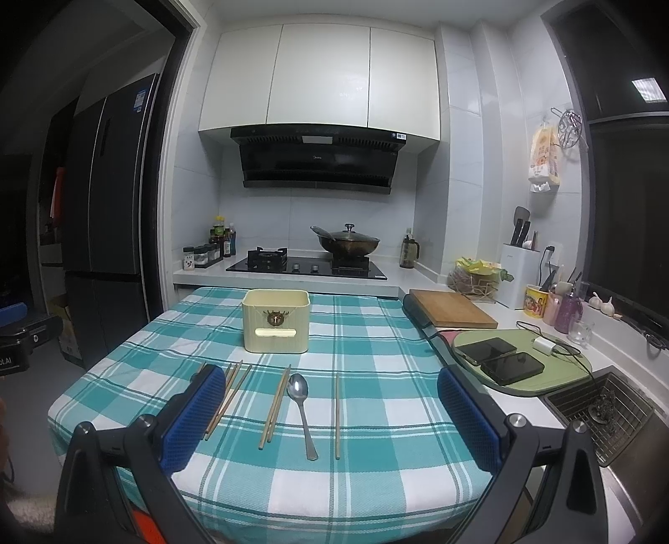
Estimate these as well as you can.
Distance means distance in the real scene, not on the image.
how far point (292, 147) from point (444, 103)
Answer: 86 centimetres
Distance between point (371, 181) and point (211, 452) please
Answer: 147 centimetres
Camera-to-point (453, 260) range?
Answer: 113 centimetres
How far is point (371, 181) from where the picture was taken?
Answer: 140 centimetres
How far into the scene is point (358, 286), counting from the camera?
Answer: 107 centimetres
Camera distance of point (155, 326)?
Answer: 66 centimetres
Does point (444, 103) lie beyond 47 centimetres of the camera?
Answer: yes
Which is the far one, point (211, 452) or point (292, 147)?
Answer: point (292, 147)
